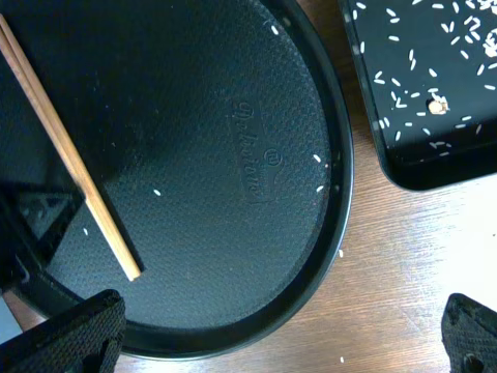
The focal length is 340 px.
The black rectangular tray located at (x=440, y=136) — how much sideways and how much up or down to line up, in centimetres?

Move the gripper 11.2 centimetres right and 0.4 centimetres up.

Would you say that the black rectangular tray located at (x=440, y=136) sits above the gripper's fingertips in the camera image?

Yes.

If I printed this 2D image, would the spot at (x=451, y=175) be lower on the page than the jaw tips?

No.

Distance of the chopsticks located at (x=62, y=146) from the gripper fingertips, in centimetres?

27.7 centimetres from the fingertips.

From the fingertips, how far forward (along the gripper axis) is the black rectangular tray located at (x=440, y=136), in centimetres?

16.1 centimetres.

